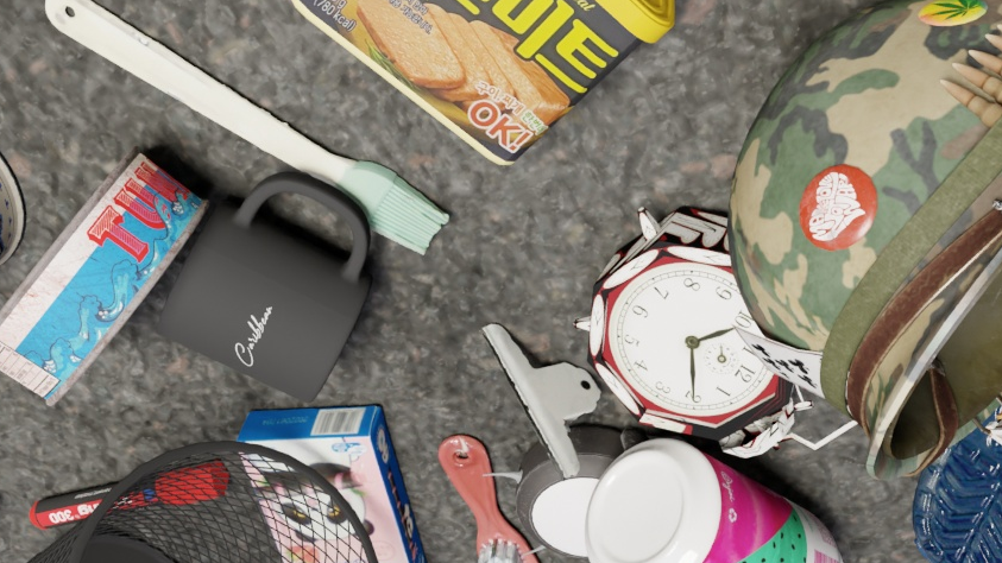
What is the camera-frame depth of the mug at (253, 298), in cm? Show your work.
Edges: (324, 182), (231, 367)
Actual size across the line of sight ≈ 10.9 cm
Size in the image = sqrt((324 - 231)^2 + (367 - 182)^2) = 207 px
Focal length ≈ 1090 px
Distance from the camera = focal length * actual size / size in the image = 1090 * 10.9 / 207 = 57.4 cm
